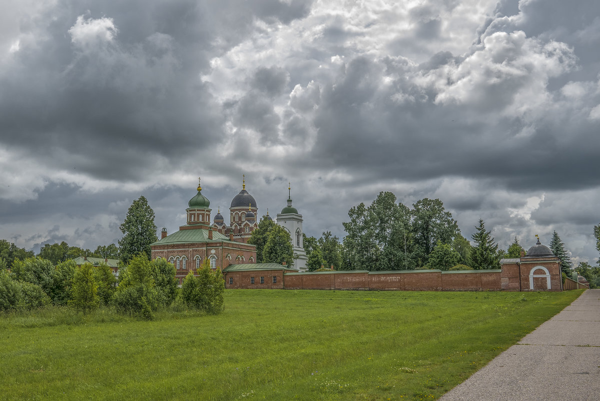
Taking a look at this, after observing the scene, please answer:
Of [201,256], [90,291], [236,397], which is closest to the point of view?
[236,397]

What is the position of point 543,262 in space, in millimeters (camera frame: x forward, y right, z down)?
(40000, 20700, 5281)

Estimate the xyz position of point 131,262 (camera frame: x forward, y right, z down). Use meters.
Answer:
(23.36, -8.38, 3.08)

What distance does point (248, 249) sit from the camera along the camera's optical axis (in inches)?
2623

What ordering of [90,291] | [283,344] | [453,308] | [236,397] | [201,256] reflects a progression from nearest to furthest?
[236,397], [283,344], [90,291], [453,308], [201,256]

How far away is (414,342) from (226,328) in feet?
21.8

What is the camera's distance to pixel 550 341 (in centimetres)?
1288

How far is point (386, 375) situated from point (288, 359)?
3229 mm

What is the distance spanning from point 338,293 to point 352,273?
4.83m

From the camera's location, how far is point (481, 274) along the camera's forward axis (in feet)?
135

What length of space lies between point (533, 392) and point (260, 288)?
46.7m

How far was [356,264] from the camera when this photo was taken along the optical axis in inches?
2213

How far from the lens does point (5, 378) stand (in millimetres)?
10195

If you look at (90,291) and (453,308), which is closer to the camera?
(90,291)

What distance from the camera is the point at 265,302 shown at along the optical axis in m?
33.8

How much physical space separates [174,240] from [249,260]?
35.3ft

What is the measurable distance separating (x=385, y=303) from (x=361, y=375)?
2201 centimetres

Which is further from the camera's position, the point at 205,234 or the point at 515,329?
the point at 205,234

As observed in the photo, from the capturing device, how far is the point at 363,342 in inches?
567

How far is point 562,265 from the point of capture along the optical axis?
2876 inches

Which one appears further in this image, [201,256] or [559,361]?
[201,256]

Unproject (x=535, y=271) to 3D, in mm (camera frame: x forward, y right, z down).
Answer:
(40000, 20019, 6048)

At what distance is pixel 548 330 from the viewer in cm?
1523
